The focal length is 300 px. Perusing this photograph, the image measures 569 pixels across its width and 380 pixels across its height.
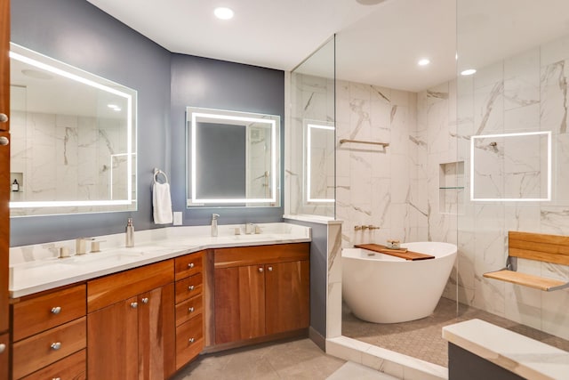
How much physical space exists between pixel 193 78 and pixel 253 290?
201cm

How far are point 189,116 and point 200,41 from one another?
2.14ft

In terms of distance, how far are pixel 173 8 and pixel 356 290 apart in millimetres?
2749

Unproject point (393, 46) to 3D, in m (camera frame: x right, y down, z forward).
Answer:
(1.02, -1.34, 2.85)

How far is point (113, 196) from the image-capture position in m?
2.28

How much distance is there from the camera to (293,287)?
2.64 meters

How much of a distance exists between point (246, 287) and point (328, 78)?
197 centimetres

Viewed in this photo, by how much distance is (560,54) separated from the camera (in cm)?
165

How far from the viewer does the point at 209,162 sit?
2920 mm

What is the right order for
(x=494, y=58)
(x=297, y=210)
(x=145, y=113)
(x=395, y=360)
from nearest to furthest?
1. (x=494, y=58)
2. (x=395, y=360)
3. (x=145, y=113)
4. (x=297, y=210)

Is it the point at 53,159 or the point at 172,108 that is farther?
the point at 172,108

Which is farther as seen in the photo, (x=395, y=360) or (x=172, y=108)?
(x=172, y=108)

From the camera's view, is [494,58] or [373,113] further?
[373,113]

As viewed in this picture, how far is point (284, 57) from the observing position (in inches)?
115

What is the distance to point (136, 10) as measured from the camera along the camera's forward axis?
2172 mm

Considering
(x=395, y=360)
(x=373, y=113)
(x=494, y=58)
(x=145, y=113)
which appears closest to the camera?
(x=494, y=58)

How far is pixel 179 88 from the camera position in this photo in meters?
2.84

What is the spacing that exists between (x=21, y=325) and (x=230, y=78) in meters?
2.48

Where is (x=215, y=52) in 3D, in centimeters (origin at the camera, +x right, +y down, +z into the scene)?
(-63, -127, 281)

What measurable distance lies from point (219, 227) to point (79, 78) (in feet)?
5.26

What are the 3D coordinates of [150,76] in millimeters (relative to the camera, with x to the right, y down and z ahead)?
(-1144, -973, 2605)

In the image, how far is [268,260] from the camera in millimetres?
2557

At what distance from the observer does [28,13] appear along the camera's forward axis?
1750mm
